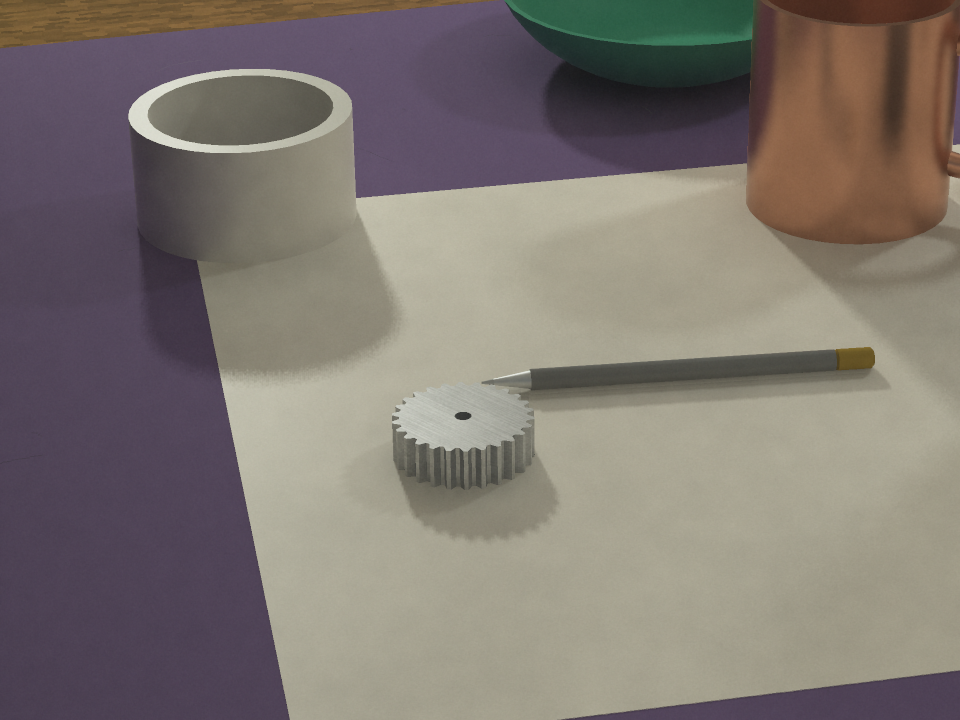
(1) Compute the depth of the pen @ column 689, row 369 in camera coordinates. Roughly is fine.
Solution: The z-distance from the camera to the pen @ column 689, row 369 is 91 centimeters.
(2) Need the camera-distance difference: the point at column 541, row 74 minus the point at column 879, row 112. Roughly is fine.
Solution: The point at column 541, row 74 is farther from the camera than the point at column 879, row 112 by 20 centimeters.
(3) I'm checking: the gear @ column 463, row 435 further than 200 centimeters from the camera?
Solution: Nope.
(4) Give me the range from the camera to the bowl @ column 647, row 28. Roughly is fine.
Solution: The camera is separated from the bowl @ column 647, row 28 by 123 centimeters.
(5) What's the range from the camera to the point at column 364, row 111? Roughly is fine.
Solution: From where the picture was taken, the point at column 364, row 111 is about 115 centimeters away.
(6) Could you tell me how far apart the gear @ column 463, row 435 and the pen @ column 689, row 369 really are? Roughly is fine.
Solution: The gear @ column 463, row 435 and the pen @ column 689, row 369 are 10 centimeters apart.
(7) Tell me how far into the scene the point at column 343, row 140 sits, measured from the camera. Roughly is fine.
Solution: The point at column 343, row 140 lies at roughly 101 centimeters from the camera.
